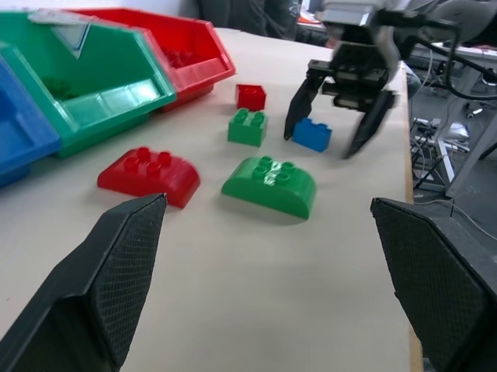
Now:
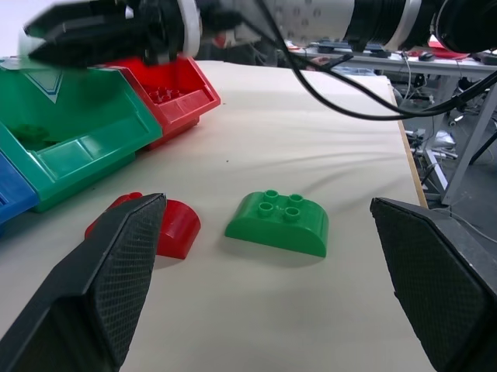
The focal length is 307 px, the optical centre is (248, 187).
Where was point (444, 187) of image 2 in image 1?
[450, 180]
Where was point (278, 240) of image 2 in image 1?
[268, 200]
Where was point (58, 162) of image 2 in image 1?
[81, 113]
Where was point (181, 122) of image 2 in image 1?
[195, 88]
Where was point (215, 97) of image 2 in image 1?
[230, 67]
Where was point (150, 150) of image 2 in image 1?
[163, 112]
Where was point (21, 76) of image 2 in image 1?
[47, 30]
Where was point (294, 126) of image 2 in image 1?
hidden
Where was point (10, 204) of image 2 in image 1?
[37, 146]
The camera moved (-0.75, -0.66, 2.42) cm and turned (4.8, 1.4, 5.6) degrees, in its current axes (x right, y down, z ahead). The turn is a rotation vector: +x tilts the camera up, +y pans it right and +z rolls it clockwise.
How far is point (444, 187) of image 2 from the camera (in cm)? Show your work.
Same point in image 1: (450, 180)
Lens distortion: small
Without the rotation = (450, 180) rotated by (-4.8, -1.4, -5.6) degrees = (439, 187)
Parallax in x = 439 - 444 = -5 px, too small to triangulate
Estimated depth ≈ 147.8 cm
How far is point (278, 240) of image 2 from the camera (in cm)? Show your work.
Same point in image 1: (268, 200)
Lens distortion: small
Without the rotation = (268, 200) rotated by (-4.8, -1.4, -5.6) degrees = (263, 224)
Parallax in y = 224 - 240 = -16 px
Pixels from centre = 224 - 187 = 37 px
Depth = (focal length × move down - pixels from centre × move ahead) / parallax = (307 × (-0.66) - 37 × 2.42) / (-16) = (-202.62 - 89.54) / (-16) = -292.16 / (-16) = 18.3 cm
